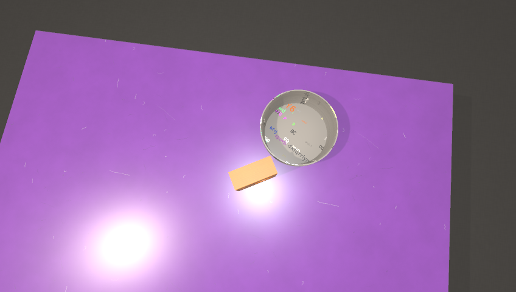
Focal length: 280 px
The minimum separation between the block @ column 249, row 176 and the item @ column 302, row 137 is 0.5 cm.
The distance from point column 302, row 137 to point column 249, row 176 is 13.1 cm.
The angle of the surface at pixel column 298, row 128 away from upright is 90 deg.
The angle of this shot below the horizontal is 80 deg.
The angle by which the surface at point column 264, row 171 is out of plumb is 90 deg.
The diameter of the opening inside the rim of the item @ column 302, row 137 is 12.3 cm.
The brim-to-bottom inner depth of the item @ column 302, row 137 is 4.5 cm.
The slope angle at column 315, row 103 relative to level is 80 deg.
